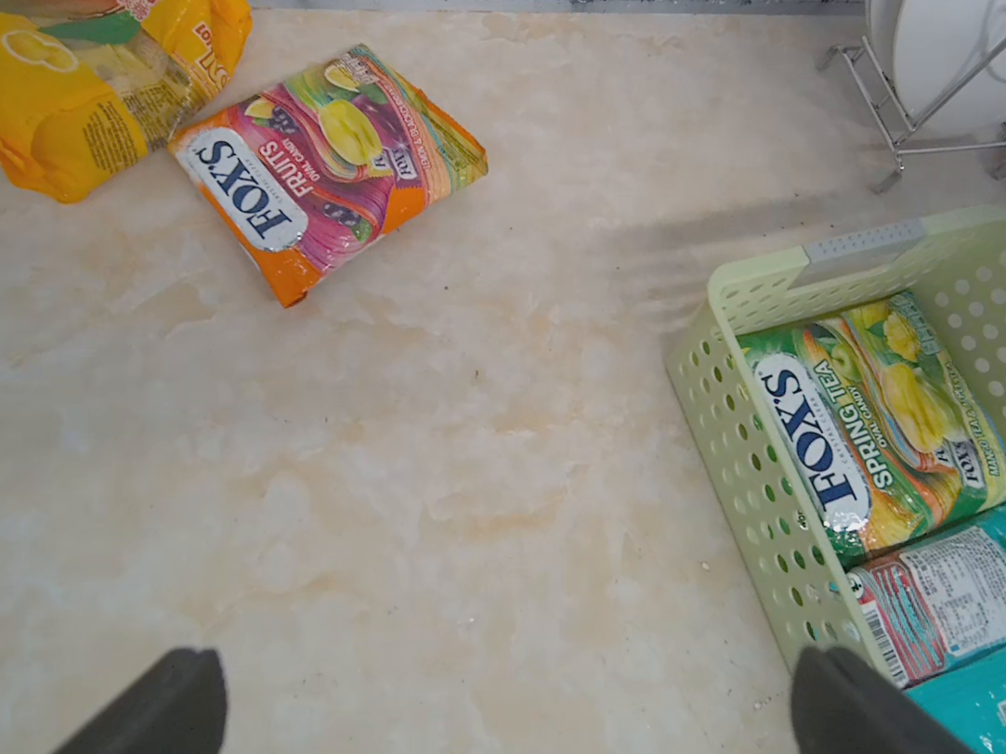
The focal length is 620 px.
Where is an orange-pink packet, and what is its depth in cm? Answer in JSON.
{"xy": [331, 165], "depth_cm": 38.0}
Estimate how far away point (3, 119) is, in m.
0.324
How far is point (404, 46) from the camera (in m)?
0.458
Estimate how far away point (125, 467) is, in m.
0.313
